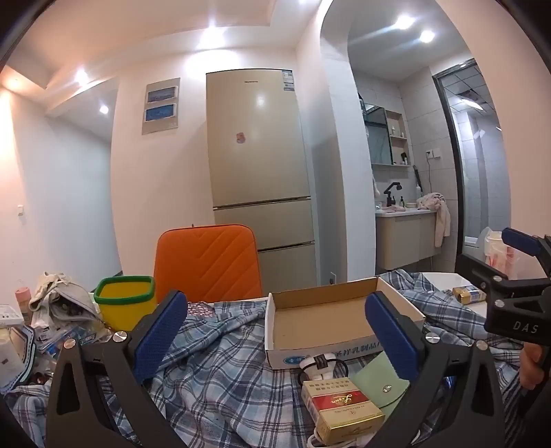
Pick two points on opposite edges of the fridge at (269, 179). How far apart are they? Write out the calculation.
Physical span: about 50.6 cm
Edge pixels: (211, 186), (307, 176)
Span in the image = sqrt((307 - 211)^2 + (186 - 176)^2) = 97 px
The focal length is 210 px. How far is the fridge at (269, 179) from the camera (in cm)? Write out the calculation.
Depth = focal length * physical span / span in the image = 210 * 50.6 / 97 = 109.5 cm
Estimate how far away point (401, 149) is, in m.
1.765
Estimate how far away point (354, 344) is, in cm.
23.8
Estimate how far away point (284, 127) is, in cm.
105.8
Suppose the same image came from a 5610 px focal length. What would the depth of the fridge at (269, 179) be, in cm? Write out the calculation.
Depth = focal length * physical span / span in the image = 5610 * 50.6 / 97 = 2926.5 cm
